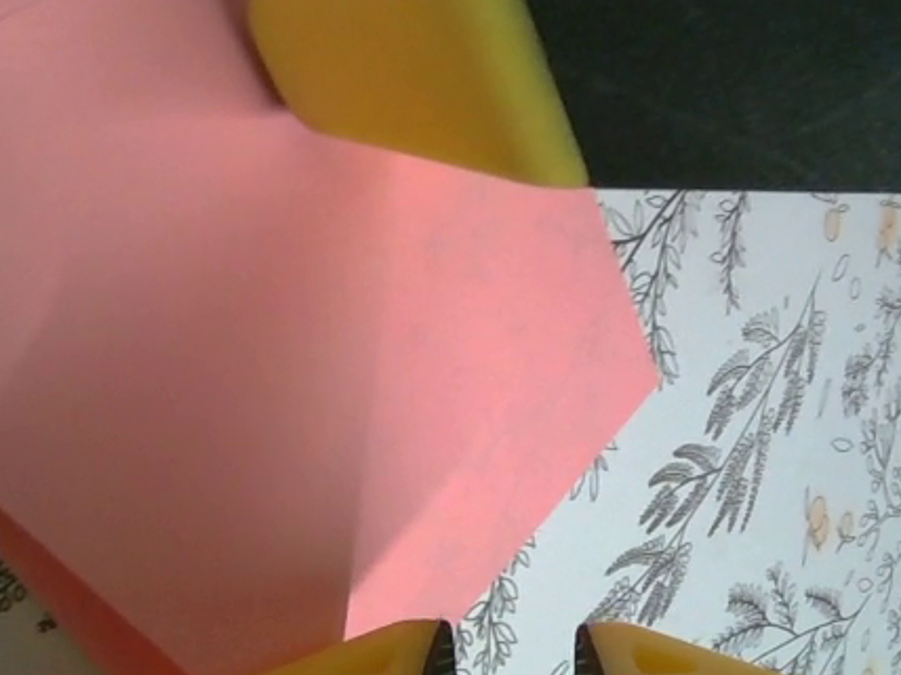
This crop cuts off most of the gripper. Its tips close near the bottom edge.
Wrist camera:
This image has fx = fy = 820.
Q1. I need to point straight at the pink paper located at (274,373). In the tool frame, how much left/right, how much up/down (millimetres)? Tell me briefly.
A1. Move 28mm to the left and 28mm up.

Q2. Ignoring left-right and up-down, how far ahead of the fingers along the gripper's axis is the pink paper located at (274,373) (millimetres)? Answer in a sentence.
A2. Moving straight along its axis, the tool tip reaches the level of the pink paper located at (274,373) after 17mm.

